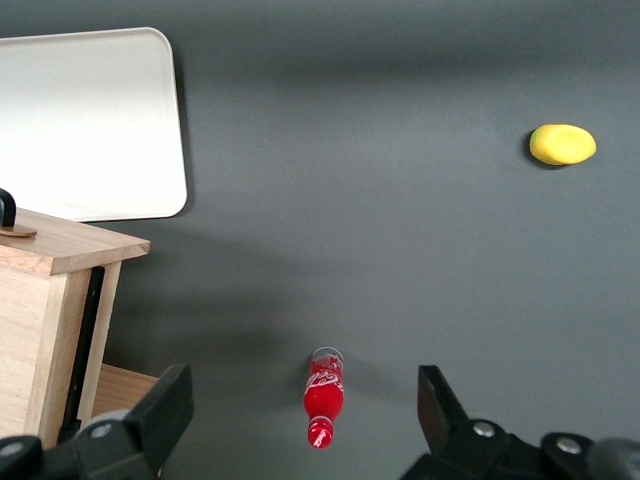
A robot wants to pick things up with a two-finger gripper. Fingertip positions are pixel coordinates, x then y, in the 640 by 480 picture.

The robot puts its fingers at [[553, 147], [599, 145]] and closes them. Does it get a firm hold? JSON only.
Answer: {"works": false, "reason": "finger_hits_object"}

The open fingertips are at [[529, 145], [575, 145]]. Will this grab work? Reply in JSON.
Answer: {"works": false, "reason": "finger_hits_object"}

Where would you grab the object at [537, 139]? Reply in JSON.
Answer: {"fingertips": [[552, 171], [562, 120]]}

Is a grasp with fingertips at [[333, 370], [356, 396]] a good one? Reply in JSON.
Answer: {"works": false, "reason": "misses"}

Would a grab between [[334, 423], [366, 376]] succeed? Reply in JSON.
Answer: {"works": false, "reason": "finger_hits_object"}

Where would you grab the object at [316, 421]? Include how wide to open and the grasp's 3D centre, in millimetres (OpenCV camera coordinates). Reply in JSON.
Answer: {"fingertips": [[300, 422], [341, 426]], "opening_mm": 49, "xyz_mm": [-4, 217, 451]}

